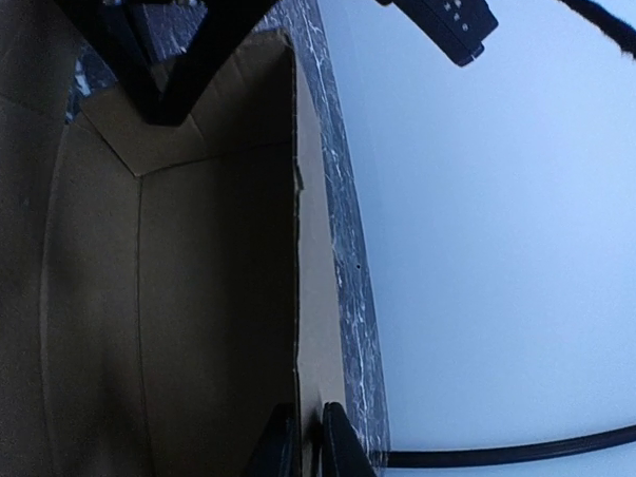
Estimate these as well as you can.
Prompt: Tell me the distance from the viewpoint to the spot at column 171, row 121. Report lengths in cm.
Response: 13.1 centimeters

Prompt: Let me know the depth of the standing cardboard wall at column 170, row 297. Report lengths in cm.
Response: 15.1 centimeters

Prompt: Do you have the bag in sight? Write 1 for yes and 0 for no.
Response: 0

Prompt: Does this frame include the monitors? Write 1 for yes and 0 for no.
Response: 0

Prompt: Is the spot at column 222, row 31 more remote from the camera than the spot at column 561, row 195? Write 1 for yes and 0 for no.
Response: 0

